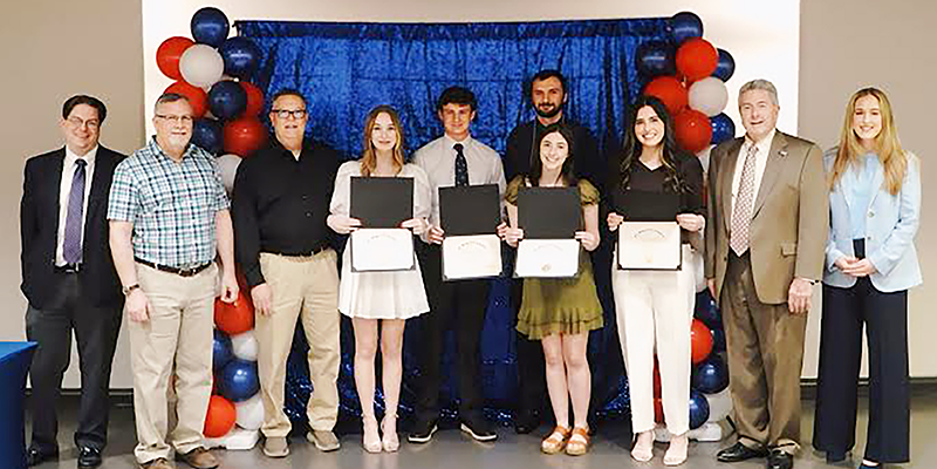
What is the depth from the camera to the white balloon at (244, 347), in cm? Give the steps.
Edges: (249, 330), (249, 361)
Physical size across the view: about 14.6 cm
Apparent size = 361 - 330 = 31 px
Focal length: about 1110 px
Distance from the camera = focal length * physical size / apparent size = 1110 * 14.6 / 31 = 522.8 cm
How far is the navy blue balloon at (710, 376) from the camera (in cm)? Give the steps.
Edges: (712, 354), (712, 394)
Physical size across the view: about 19.4 cm
Apparent size = 394 - 354 = 40 px
Distance from the camera = focal length * physical size / apparent size = 1110 * 19.4 / 40 = 538.4 cm
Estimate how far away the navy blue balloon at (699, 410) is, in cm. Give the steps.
Edges: (693, 390), (693, 430)
Physical size across the view: about 19.2 cm
Apparent size = 430 - 390 = 40 px
Distance from the camera = focal length * physical size / apparent size = 1110 * 19.2 / 40 = 532.8 cm
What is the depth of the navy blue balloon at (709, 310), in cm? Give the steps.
Edges: (707, 290), (708, 326)
Physical size across the view: about 18.0 cm
Apparent size = sqrt((708 - 707)^2 + (326 - 290)^2) = 36 px
Distance from the camera = focal length * physical size / apparent size = 1110 * 18.0 / 36 = 555.0 cm
